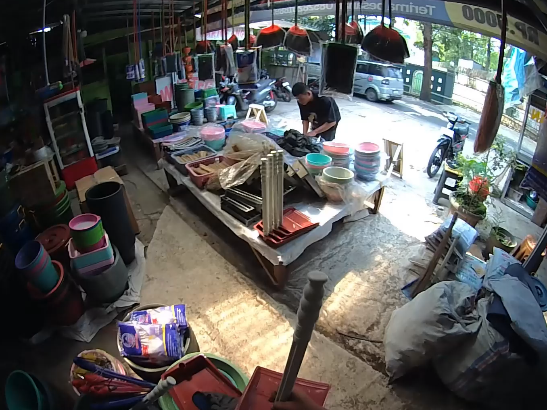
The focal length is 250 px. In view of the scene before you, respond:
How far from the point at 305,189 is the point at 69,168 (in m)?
2.858

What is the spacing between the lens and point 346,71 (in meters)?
1.084

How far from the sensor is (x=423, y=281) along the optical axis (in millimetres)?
1549

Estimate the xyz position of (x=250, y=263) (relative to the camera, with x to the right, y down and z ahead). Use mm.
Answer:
(-181, 467, 1934)

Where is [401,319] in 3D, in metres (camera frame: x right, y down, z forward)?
(0.709, 0.641, 1.145)

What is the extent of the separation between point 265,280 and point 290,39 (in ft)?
6.649

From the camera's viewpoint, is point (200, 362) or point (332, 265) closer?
point (200, 362)

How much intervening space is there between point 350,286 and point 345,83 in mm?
1340

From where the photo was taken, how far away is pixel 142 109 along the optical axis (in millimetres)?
3256

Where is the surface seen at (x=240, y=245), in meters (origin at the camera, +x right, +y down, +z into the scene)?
(-0.280, 0.353, 2.114)

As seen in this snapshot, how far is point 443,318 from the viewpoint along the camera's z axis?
0.894m

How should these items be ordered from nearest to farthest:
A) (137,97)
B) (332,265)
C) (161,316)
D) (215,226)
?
(161,316) → (332,265) → (215,226) → (137,97)

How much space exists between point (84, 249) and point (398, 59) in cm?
232.2

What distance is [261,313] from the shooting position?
154.4cm

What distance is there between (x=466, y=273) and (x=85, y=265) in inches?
110.52

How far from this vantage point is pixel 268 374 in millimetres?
714

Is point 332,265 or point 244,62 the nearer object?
point 244,62

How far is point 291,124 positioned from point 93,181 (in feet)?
8.101

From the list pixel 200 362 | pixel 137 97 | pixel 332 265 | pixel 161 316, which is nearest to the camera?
pixel 200 362

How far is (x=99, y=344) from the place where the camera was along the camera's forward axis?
3.466 ft

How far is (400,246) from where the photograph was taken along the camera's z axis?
2.020 metres

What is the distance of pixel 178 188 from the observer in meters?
2.733
